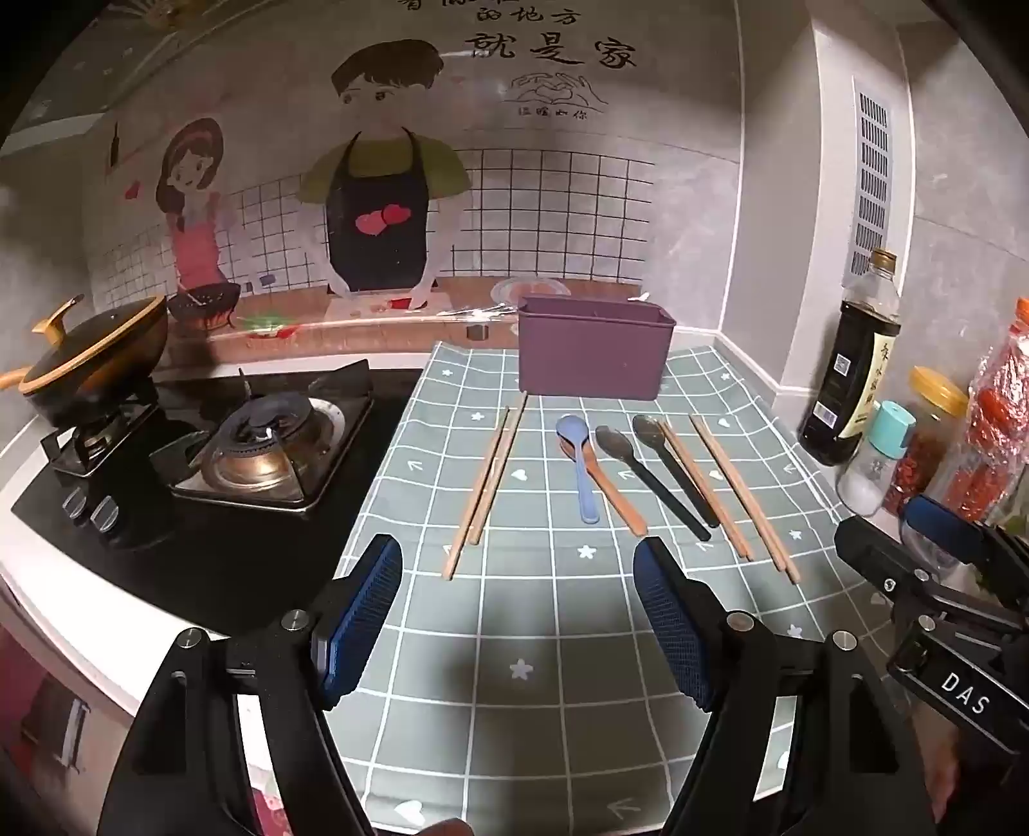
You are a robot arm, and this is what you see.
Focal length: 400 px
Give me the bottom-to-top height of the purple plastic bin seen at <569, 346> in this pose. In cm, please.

I'd say 10.1 cm.

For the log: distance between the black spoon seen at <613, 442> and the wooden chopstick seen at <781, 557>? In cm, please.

Close to 20.5 cm.

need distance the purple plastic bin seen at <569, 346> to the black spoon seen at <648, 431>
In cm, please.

Estimated: 13.2 cm.

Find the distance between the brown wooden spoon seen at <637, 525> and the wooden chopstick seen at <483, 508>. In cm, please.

About 12.5 cm, straight-line.

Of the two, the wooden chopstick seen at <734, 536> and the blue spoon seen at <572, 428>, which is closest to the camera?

the wooden chopstick

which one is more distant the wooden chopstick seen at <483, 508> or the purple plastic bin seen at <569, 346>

The purple plastic bin is further.

